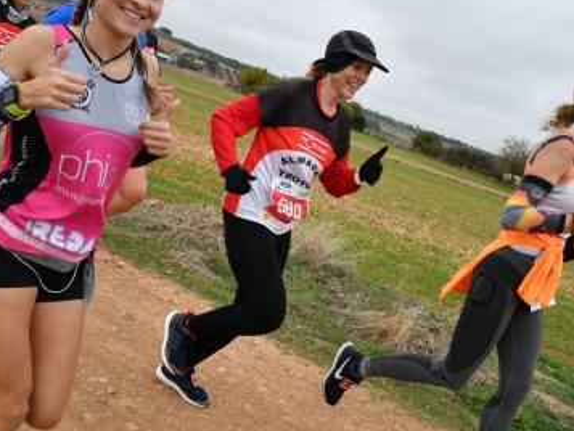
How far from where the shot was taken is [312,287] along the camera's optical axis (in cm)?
839

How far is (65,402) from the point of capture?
8.71 ft

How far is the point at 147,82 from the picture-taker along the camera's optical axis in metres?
2.77

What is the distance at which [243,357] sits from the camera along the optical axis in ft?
18.4

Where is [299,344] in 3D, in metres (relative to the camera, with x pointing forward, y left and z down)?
(6.29, -0.12, 1.21)

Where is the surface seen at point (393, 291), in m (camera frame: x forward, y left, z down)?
(9.51, -1.49, 1.07)

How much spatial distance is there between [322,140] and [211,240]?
4.19 metres

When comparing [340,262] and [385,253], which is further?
[385,253]

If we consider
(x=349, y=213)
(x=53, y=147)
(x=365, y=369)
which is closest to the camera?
(x=53, y=147)

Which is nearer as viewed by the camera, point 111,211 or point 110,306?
point 111,211

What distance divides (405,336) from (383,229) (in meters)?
14.0

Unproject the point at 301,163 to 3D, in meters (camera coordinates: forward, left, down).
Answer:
(4.36, -0.09, -0.34)

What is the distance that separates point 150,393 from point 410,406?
234cm

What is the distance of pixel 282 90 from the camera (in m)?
4.43

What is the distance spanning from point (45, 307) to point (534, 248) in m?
2.88

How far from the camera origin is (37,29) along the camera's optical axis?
100.0 inches

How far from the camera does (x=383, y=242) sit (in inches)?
716

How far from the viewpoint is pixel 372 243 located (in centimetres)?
1729

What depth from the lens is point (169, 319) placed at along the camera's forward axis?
4.64m

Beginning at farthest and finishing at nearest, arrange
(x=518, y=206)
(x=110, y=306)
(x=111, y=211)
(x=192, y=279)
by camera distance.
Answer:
1. (x=192, y=279)
2. (x=110, y=306)
3. (x=518, y=206)
4. (x=111, y=211)

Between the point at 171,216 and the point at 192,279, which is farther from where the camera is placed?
the point at 171,216

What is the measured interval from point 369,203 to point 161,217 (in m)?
19.2

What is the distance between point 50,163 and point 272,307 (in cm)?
202
